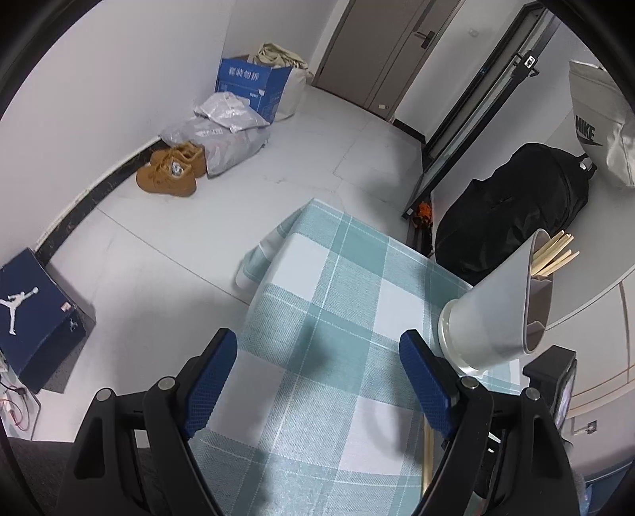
**Question:** The black bag @ (512, 210) from point (387, 327), distance? Give it in mm. Roughly is fine.
**Answer:** Approx. 397 millimetres

**Question:** How far is it from point (326, 151) over to point (354, 293)? Give it in mm. Roughly is fine.
**Answer:** Approx. 1178 millimetres

**Question:** At which pixel can you see the holder, and how far away, in mm?
**Answer:** (492, 314), 202 millimetres

**Question:** In the actual world, point (112, 340) is how far from point (472, 241)? Give it in mm. Roughly is fine.
**Answer:** Approx. 930 millimetres

**Question:** Do you have the blue cardboard box in sight?
**Answer:** Yes

**Question:** Find the table. Give the pixel, then the depth in mm.
**Answer:** (337, 286), 262 millimetres

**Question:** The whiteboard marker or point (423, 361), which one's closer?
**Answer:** Not found

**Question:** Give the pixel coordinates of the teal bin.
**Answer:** Not in this picture

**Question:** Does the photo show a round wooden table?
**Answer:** No

